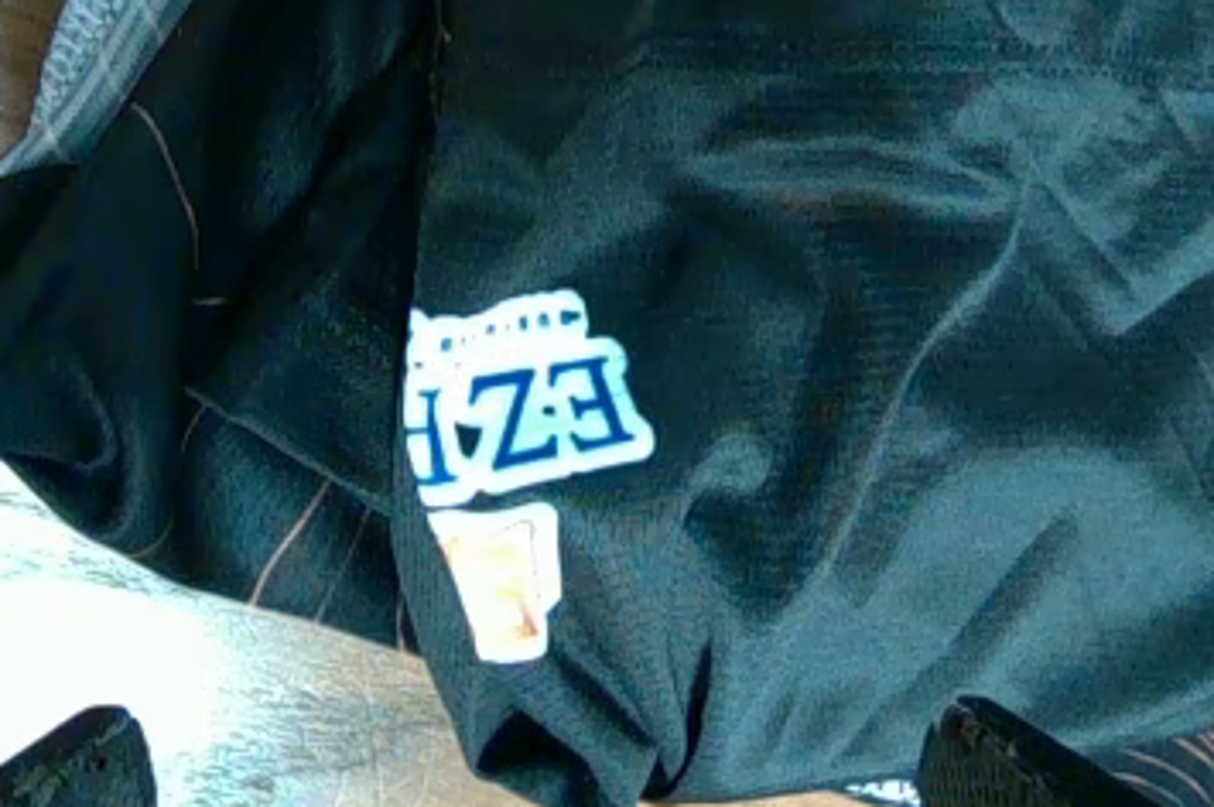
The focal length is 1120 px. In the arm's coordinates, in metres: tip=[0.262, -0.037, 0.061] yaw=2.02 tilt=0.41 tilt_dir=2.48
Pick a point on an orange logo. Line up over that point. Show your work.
Orange logo: pixel (504, 583)
Spot straight below the gripper: (404, 562)
Error right in the image ≈ 0.011 m
Error up in the image ≈ -0.002 m
Image right, in the arm's axes = (cos(yaw), sin(yaw)) = (cos(2.02), sin(2.02)) = (-0.434, 0.901)
Image up, in the arm's axes = (-sin(yaw), cos(yaw)) = (-0.901, -0.434)
Move = error right × image right + error up × image up = 0.011 × (-0.434, 0.901) + (-0.002) × (-0.901, -0.434) = (-0.003, 0.011) m
Target = tip + move = (0.262, -0.037) + (-0.003, 0.011) = (0.259, -0.026) m
Distance to move = √((-0.003)² + 0.011²) = 0.011 m
Lined up already (within 0.02 m)? 0.011 < 0.02, so yes
